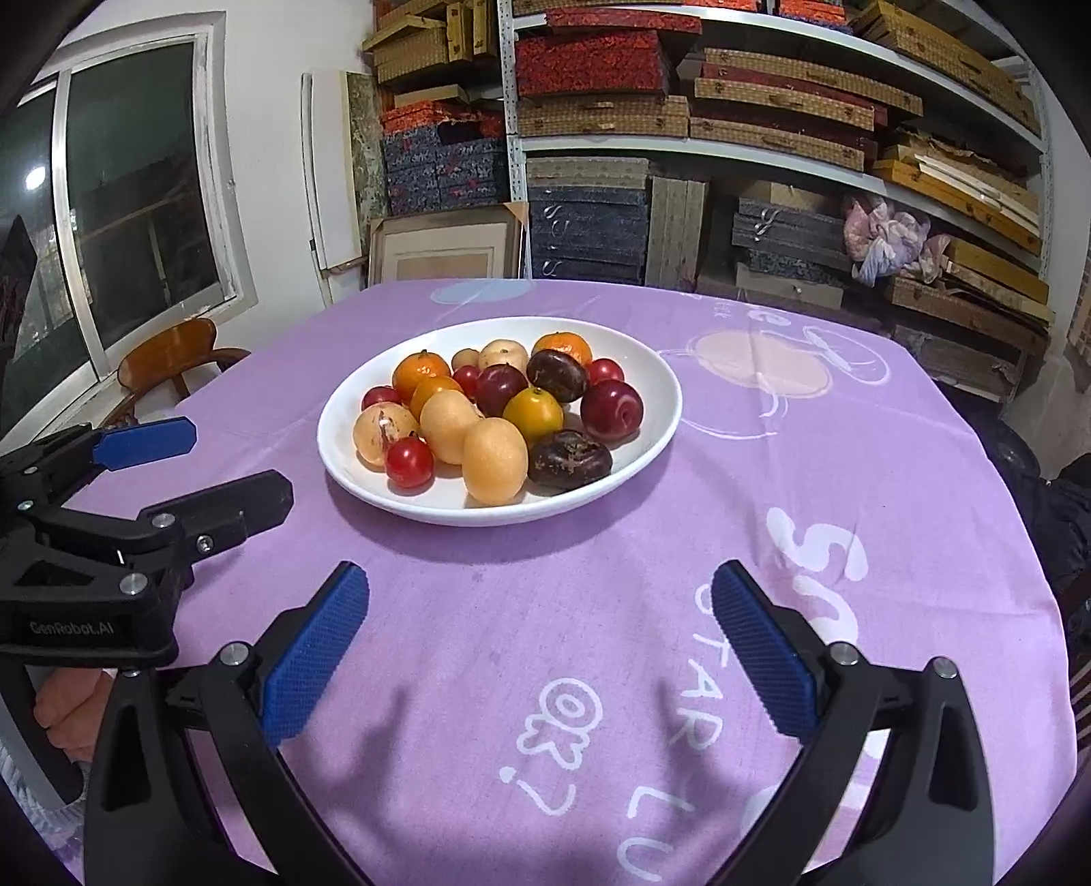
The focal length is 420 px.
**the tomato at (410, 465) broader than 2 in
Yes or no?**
no

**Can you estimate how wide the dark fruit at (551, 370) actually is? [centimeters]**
around 2.6 cm

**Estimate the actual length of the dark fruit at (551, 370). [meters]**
around 0.040 m

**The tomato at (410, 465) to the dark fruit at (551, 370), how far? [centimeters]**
around 10.3 cm

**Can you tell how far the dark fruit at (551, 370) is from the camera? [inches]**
around 10.2 in

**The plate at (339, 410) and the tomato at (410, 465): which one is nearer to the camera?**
the tomato

